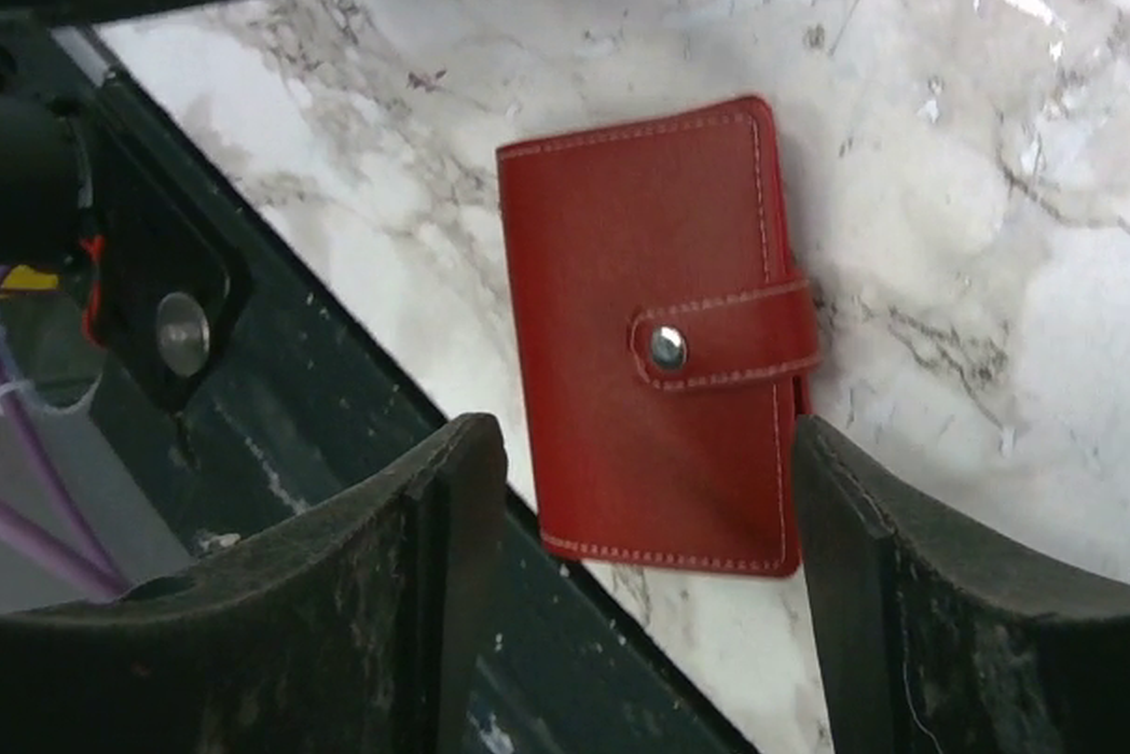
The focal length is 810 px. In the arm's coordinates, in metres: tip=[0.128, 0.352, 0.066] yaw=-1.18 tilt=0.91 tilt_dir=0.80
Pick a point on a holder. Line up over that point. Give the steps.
Holder: pixel (657, 335)
Spot straight below the gripper: (725, 403)
Error right in the image: about -0.014 m
Error up in the image: about 0.016 m
Image right, in the arm's axes = (cos(yaw), sin(yaw)) = (cos(-1.18), sin(-1.18)) = (0.381, -0.925)
Image up, in the arm's axes = (-sin(yaw), cos(yaw)) = (0.925, 0.381)
Move = error right * image right + error up * image up = -0.014 * (0.381, -0.925) + 0.016 * (0.925, 0.381) = (0.009, 0.019) m
Target = tip + move = (0.128, 0.352) + (0.009, 0.019) = (0.137, 0.371) m
Length of the move = sqrt(0.009^2 + 0.019^2) = 0.021 m
Lined up already (within 0.02 m)? 0.021 >= 0.02, so no
